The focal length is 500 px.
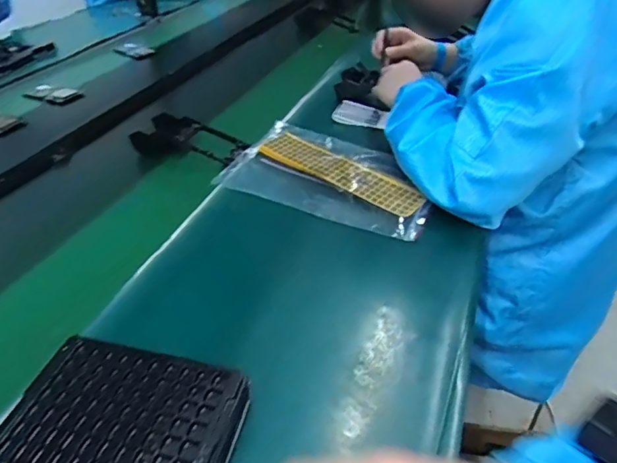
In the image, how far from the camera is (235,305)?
22.94 inches

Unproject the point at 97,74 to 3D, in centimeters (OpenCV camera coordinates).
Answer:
(-47.3, -35.3, 111.9)

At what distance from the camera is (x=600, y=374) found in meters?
1.348

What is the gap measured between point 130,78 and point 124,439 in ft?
3.409

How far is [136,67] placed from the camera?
1227 mm

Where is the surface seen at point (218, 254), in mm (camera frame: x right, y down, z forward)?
(-110, 28, 608)

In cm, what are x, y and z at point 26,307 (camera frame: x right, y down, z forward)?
(-36.4, 9.8, 64.3)

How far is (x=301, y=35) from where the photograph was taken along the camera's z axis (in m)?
1.369

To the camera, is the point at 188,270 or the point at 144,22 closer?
the point at 188,270

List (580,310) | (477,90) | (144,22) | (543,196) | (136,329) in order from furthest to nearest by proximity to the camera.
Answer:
(144,22)
(580,310)
(543,196)
(477,90)
(136,329)

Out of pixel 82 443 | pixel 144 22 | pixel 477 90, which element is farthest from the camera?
pixel 144 22

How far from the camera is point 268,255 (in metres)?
0.614

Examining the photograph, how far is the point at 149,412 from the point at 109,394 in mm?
37

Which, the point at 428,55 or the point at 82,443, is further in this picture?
the point at 428,55

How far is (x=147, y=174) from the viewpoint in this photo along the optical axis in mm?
781

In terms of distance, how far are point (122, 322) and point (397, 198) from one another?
0.364 meters

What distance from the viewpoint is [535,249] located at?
73.0cm

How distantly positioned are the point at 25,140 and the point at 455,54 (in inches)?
32.34

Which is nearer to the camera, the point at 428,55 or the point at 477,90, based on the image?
the point at 477,90

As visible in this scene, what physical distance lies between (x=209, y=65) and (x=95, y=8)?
0.485 meters

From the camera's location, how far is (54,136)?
1.009 metres

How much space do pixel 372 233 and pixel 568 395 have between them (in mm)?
1094

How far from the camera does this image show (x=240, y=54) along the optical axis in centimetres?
153.8
